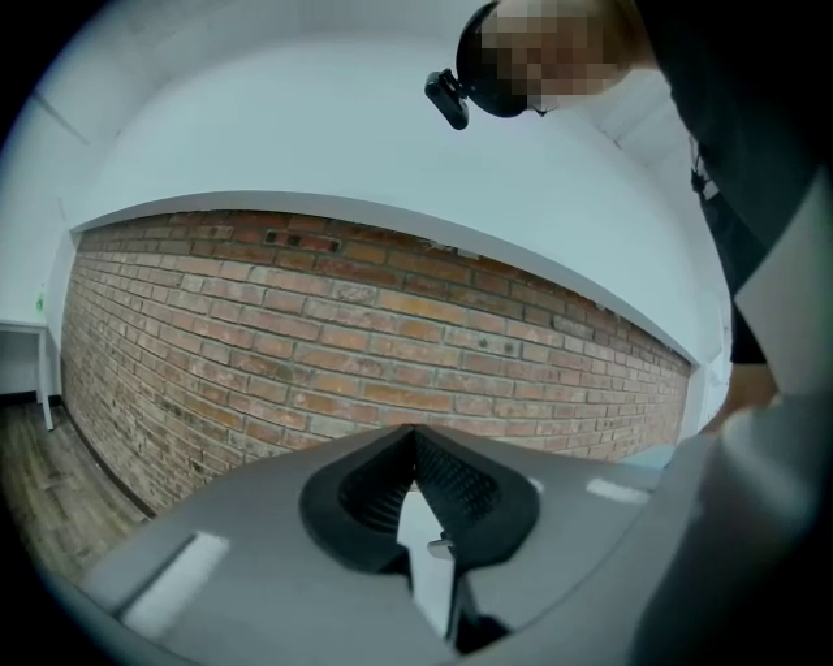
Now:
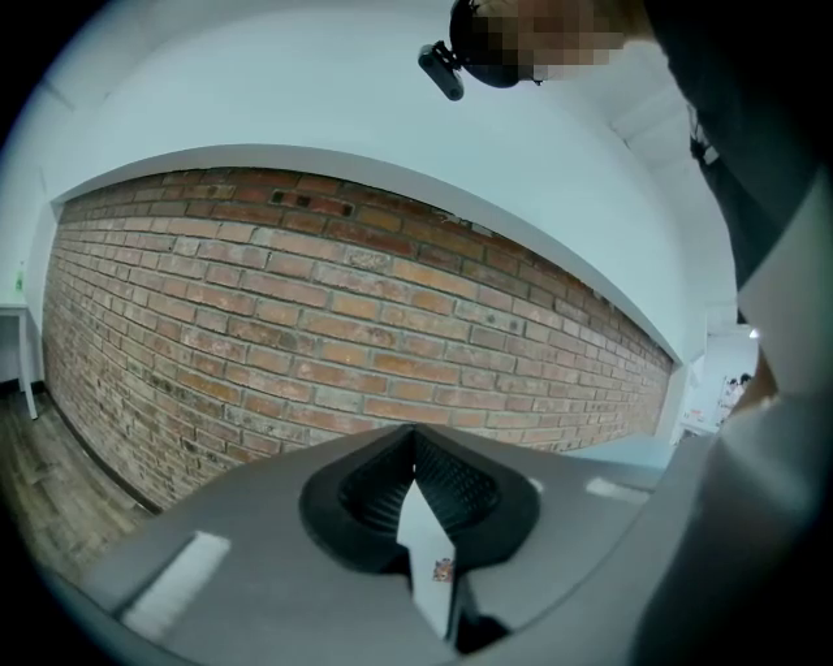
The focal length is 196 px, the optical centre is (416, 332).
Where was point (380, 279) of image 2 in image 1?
[368, 310]
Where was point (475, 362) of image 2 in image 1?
[469, 388]
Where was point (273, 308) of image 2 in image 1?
[270, 342]
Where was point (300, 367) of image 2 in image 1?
[295, 397]
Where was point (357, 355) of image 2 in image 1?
[348, 385]
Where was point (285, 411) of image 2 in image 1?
[283, 438]
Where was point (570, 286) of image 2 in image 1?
[569, 301]
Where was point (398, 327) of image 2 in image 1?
[388, 357]
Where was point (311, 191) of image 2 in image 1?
[301, 230]
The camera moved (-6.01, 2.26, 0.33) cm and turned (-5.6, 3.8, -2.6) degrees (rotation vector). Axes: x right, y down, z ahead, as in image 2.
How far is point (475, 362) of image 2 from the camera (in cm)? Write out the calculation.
Same point in image 1: (469, 388)
Lens distortion: small
Corrected for the turn = (469, 388) rotated by (5.6, -3.8, 2.6) degrees = (452, 369)
Parallax in x = 452 − 475 = -23 px
Pixels from centre = 452 − 416 = 36 px
Depth = (focal length × move right − pixels from centre × move ahead) / parallax = (196 × (-6.01) − 36 × 0.33) / (-23) = (-1177.96 − 11.88) / (-23) = -1189.84 / (-23) = 51.7 cm
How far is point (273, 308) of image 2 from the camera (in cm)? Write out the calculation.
Same point in image 1: (270, 342)
Lens distortion: too large to triangulate
Depth by eye ≈ 39.1 cm
